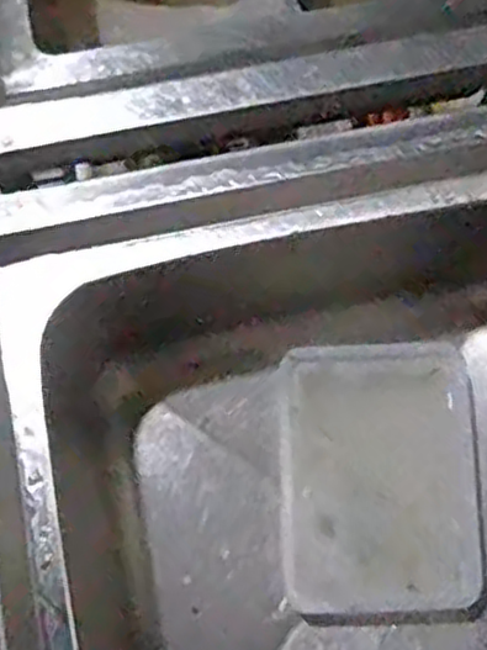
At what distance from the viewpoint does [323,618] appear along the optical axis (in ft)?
2.62

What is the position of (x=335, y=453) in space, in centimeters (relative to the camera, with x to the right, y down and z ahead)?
(8.4, 11.5, 78.8)

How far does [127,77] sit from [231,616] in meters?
0.49

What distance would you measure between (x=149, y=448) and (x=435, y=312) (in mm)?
299

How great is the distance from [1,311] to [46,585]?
192 millimetres

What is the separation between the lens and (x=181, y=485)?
83.2cm

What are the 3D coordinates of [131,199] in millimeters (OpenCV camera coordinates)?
(-83, -93, 623)

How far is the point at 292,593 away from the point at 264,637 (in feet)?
0.20

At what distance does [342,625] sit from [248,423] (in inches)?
7.96

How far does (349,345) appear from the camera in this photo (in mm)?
802

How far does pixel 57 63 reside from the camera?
61.4 centimetres

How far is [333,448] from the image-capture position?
2.591 ft

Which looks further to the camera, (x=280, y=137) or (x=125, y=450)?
(x=125, y=450)

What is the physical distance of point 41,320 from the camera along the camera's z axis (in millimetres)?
626

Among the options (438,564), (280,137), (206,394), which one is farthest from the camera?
(206,394)

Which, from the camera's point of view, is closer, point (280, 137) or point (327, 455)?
point (280, 137)

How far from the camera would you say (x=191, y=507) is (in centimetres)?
83.0

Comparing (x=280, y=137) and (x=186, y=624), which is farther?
(x=186, y=624)

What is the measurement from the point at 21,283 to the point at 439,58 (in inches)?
13.47

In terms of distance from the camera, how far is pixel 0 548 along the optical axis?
0.58 meters

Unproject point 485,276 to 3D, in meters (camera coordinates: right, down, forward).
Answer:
(0.217, -0.044, 0.771)

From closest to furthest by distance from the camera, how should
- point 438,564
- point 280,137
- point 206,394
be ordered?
1. point 280,137
2. point 438,564
3. point 206,394

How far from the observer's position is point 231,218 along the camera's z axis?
0.65 m
